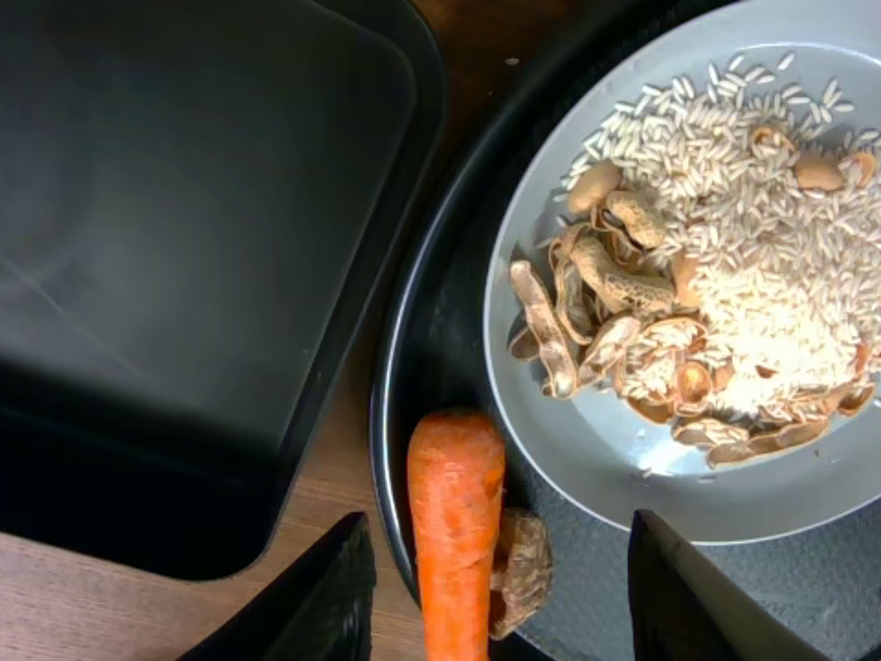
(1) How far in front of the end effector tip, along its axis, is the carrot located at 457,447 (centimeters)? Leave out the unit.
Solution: 8.7
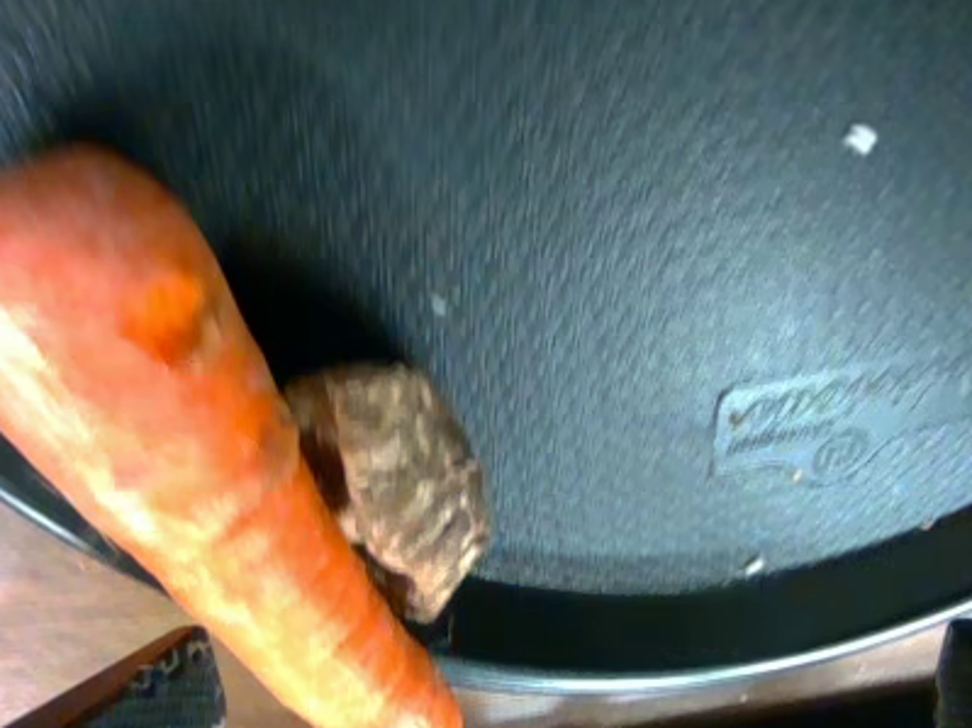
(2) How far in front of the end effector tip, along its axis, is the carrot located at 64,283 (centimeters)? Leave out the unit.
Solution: 1.2
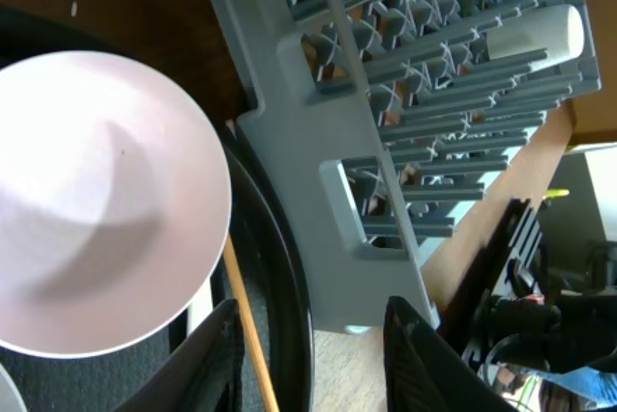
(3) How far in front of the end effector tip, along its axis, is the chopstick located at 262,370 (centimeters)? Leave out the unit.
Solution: 11.4
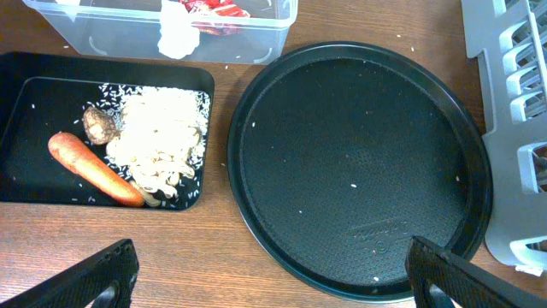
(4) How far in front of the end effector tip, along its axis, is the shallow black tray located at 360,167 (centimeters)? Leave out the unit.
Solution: 26.5
